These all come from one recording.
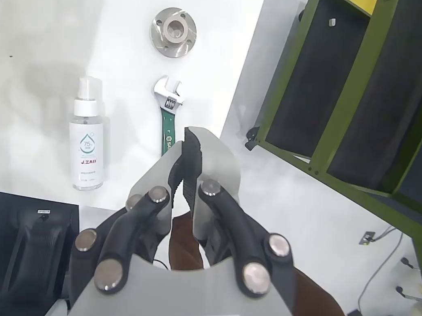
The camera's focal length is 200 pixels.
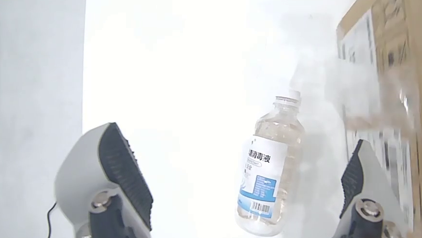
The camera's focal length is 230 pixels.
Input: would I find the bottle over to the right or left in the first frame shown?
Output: Left
